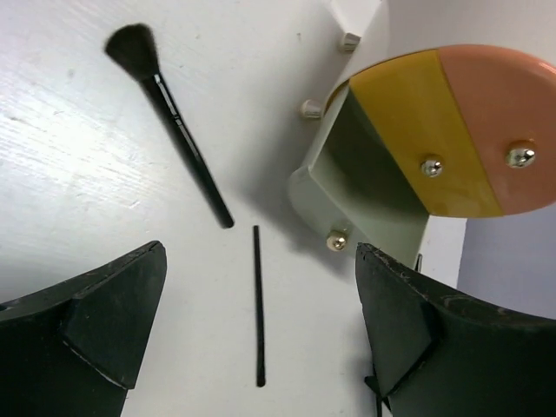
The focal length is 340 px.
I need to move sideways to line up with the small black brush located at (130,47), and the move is 106 millimeters left.
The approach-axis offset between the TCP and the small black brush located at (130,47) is 185 millimeters.
